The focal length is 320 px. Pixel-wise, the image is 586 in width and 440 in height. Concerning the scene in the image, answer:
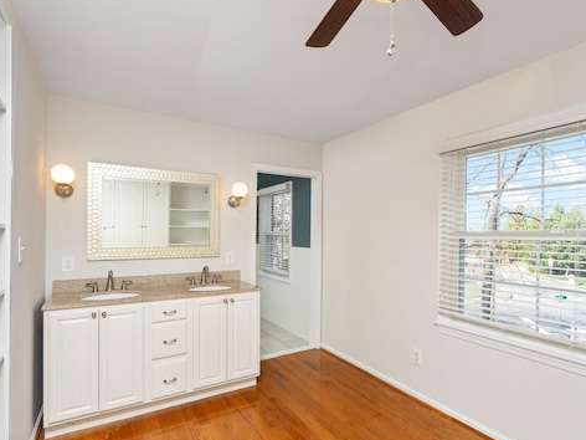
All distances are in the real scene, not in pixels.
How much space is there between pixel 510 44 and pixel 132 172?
284 centimetres

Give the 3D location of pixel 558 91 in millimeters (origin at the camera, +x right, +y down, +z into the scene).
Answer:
(1557, -748, 1964)

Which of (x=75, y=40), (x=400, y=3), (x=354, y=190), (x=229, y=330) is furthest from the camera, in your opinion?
(x=354, y=190)

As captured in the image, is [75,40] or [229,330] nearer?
[75,40]

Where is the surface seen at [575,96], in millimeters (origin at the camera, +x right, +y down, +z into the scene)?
(1600, -693, 1893)

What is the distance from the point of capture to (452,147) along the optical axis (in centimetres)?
246

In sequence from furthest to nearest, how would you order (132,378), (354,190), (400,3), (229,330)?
1. (354,190)
2. (229,330)
3. (132,378)
4. (400,3)

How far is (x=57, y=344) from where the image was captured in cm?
208

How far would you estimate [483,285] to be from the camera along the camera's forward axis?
7.54 feet

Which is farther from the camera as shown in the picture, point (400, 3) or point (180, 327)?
point (180, 327)

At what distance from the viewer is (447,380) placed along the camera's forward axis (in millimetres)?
2417

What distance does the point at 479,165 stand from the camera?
2.38 m

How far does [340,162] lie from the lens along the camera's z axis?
3658 millimetres

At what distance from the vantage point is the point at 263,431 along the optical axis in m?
2.15

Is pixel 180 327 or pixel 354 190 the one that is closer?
pixel 180 327

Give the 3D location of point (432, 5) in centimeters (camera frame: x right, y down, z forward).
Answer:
(48, -73, 116)

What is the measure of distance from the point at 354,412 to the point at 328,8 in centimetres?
263

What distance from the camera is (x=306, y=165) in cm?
382

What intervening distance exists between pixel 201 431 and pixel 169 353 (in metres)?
0.61

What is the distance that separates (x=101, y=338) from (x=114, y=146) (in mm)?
1584

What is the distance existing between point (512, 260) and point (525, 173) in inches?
22.3

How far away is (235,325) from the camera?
2.75m

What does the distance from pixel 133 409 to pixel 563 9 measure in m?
3.52
